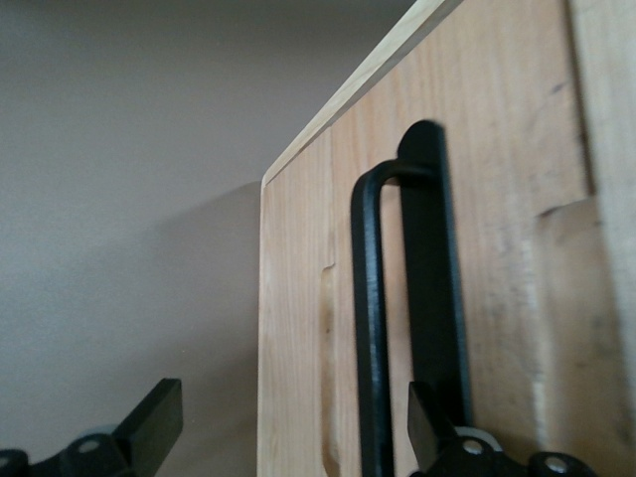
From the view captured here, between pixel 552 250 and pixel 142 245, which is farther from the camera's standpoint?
pixel 142 245

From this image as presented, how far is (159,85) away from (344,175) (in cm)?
23.7

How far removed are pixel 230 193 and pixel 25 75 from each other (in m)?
0.18

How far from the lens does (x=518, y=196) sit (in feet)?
0.39

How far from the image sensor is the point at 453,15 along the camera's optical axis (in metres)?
0.14

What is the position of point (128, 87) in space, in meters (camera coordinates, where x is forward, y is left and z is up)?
(0.341, 0.171, 0.139)

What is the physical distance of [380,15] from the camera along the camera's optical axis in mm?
474

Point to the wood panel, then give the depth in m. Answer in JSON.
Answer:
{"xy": [497, 198], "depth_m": 0.126}

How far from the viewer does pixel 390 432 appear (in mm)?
126

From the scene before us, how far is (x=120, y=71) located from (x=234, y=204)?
6.01 inches

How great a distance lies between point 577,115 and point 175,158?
31.9 centimetres

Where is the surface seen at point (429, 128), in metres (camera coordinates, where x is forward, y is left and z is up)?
(0.154, -0.044, 0.046)

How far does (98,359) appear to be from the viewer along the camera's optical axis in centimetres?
29.5

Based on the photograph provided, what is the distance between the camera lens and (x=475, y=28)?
0.14 meters

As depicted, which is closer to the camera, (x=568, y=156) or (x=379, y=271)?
(x=568, y=156)

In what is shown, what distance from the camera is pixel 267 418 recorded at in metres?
0.32

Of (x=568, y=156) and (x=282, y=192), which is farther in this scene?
(x=282, y=192)

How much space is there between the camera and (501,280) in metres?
0.12

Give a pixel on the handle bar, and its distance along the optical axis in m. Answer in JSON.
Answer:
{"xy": [370, 328], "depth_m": 0.131}
